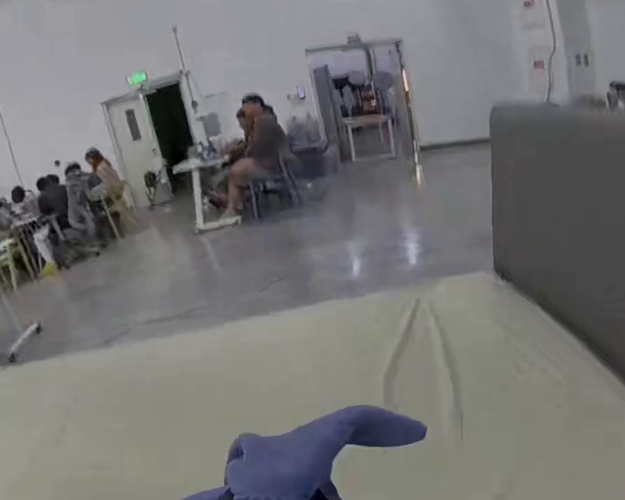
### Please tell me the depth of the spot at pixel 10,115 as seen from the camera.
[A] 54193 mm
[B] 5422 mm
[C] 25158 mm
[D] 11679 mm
[B]

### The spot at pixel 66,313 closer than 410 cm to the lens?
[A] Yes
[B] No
[A]

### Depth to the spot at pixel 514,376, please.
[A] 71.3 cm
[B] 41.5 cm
[A]

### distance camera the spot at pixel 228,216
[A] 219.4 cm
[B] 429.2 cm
[B]

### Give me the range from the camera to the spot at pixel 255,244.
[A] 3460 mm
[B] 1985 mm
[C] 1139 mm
[A]

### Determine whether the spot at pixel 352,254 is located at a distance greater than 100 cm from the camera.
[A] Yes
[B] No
[A]

